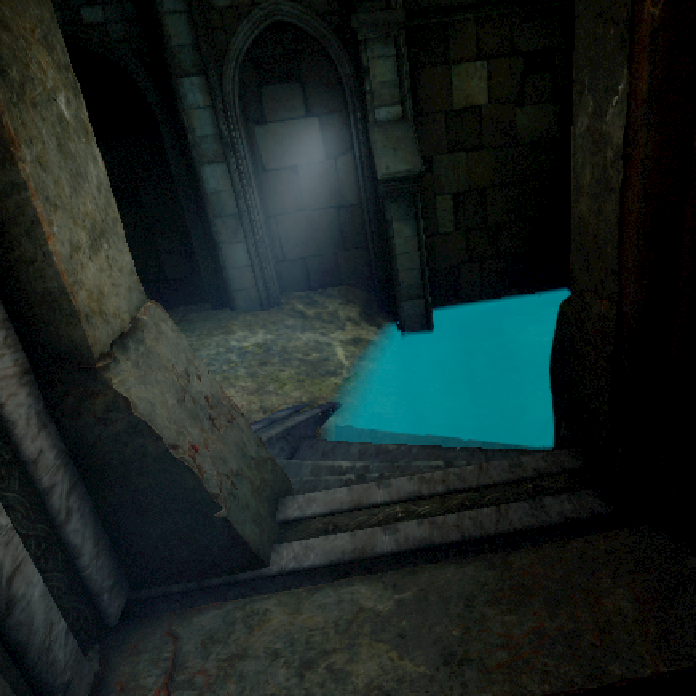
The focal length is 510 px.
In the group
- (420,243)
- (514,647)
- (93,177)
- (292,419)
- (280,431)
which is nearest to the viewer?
(514,647)

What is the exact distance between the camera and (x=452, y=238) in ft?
29.6

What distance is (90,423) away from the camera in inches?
81.9

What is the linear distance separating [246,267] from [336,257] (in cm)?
165

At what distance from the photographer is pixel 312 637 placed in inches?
81.9

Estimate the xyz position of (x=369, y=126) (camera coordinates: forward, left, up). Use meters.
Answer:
(7.65, -0.35, 3.41)

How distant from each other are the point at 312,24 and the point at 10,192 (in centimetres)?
714

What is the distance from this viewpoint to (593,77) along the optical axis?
6.52ft

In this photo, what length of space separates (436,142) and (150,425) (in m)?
7.61

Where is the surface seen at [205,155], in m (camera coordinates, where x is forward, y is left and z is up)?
(8.01, 2.20, 3.03)

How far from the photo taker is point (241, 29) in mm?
7376

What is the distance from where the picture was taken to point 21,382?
1919mm

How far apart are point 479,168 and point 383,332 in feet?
10.8

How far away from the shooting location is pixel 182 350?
103 inches

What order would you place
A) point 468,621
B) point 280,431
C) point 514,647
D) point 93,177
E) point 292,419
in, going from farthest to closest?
1. point 292,419
2. point 280,431
3. point 93,177
4. point 468,621
5. point 514,647

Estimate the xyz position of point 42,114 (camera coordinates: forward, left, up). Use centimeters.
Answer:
(184, 107, 83)

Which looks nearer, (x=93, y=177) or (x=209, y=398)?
(x=93, y=177)

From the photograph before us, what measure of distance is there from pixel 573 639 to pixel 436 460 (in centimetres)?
341

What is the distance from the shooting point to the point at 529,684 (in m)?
1.76

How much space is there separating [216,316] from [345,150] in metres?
3.61

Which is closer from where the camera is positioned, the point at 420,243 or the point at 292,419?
the point at 292,419

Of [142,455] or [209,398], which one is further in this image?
[209,398]

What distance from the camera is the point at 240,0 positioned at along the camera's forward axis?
7251 millimetres
